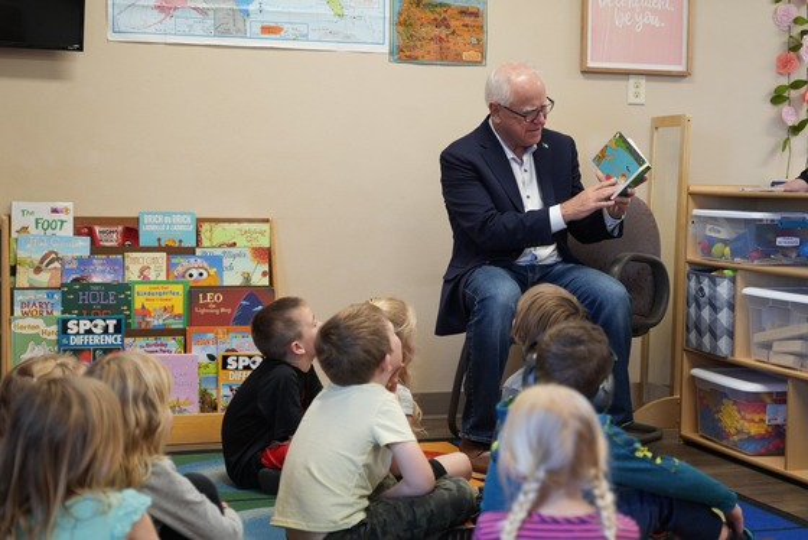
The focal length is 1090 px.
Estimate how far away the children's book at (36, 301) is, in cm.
378.3
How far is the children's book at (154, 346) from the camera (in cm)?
386.1
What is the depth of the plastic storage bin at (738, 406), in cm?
367.4
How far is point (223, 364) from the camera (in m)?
3.893
